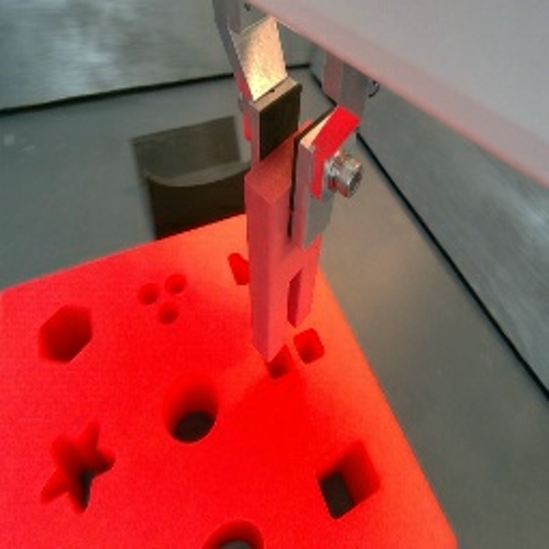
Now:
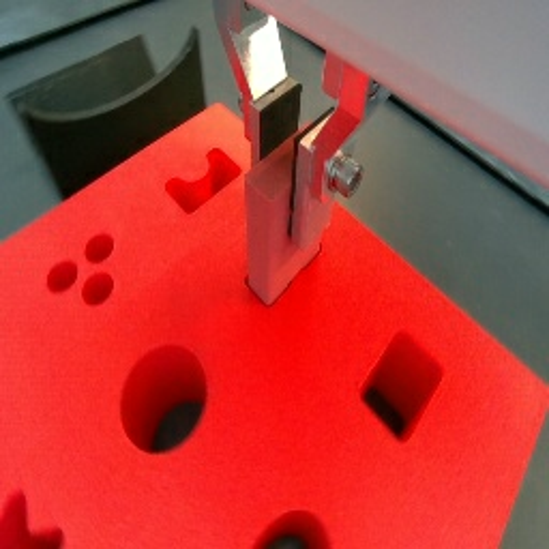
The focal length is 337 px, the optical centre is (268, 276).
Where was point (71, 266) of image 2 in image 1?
[155, 290]
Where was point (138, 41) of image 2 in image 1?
[231, 121]
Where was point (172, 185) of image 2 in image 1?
[233, 258]
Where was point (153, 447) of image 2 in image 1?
[175, 434]
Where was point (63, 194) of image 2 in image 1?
[157, 226]
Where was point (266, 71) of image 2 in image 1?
moved
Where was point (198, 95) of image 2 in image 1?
hidden
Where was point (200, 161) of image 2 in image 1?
hidden
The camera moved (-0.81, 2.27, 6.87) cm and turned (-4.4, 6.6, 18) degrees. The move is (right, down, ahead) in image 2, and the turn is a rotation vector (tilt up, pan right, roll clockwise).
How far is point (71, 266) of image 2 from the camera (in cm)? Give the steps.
Match in image 1: (155, 290)
Lens distortion: small
With the camera's turn undone = (155, 290) rotated by (4.4, -6.6, -18) degrees = (117, 306)
Disparity in x = 117 - 71 = 46 px
Pixels from centre = 117 - 268 = -151 px
Depth = (focal length * move right - pixels from centre * move ahead) / disparity = (337 * (-0.81) - (-151) * 6.87) / 46 = (-272.97 - (-1037.37)) / 46 = 764.4 / 46 = 16.6 cm
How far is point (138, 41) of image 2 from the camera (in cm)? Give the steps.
Match in image 1: (231, 121)
Lens distortion: small, but non-square pixels can throw off triangulation
Depth by eye: about 30.4 cm
